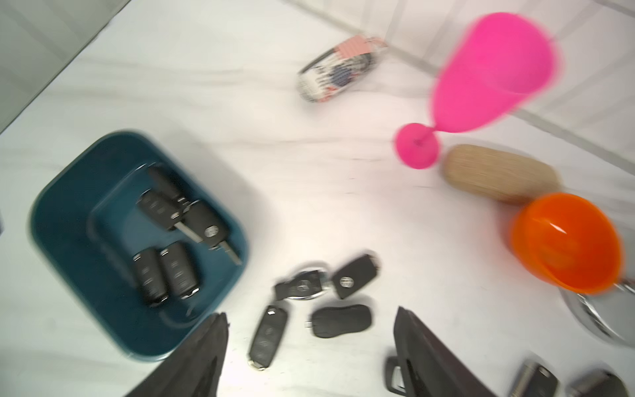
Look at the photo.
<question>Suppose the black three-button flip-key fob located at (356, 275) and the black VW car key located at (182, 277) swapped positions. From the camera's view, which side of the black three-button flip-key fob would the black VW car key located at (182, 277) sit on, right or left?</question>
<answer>right</answer>
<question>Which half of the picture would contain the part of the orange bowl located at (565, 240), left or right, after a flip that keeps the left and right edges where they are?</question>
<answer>right</answer>
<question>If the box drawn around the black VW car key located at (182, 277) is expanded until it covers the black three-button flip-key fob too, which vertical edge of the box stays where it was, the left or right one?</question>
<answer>left</answer>
